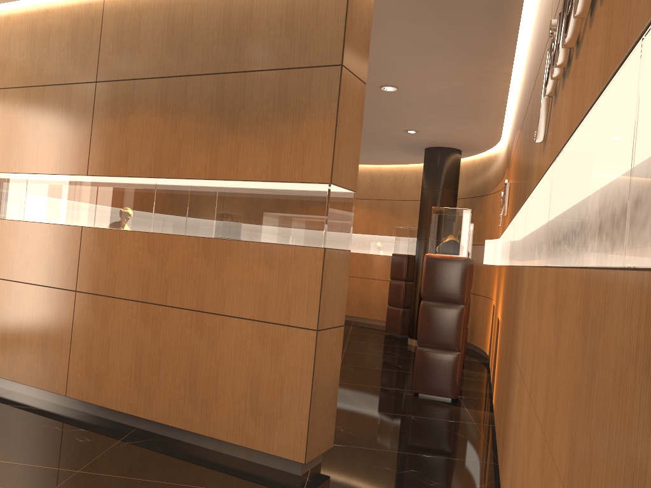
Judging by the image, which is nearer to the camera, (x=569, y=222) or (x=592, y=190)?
(x=592, y=190)

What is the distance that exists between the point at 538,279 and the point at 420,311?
3667mm

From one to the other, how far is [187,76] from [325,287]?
6.10 feet

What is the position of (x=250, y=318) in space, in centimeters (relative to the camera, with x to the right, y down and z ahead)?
(-49, 49, 372)

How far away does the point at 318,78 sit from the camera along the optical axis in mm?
3588

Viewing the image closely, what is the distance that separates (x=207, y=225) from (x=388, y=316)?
698 centimetres

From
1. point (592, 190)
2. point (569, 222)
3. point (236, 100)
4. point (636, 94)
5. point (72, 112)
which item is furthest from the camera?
point (72, 112)

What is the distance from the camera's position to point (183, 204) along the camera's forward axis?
13.2 feet

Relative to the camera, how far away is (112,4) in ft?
14.5

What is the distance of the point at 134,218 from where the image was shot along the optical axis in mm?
4221

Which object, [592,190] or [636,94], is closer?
[636,94]

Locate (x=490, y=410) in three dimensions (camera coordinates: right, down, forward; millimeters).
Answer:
(1645, 1657, 5620)

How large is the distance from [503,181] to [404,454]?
5.31 m

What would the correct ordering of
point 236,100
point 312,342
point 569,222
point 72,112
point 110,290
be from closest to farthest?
point 569,222, point 312,342, point 236,100, point 110,290, point 72,112

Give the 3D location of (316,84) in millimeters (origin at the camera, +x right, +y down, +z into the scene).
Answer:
(-55, -1019, 3592)

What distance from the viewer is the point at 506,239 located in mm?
5914

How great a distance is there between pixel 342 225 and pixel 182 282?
1.22 m

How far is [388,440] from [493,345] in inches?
110

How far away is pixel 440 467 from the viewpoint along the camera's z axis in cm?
392

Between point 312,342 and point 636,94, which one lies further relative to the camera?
point 312,342

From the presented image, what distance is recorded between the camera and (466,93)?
625cm

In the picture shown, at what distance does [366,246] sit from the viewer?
11.9 meters

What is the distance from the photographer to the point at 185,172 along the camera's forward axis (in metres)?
4.02
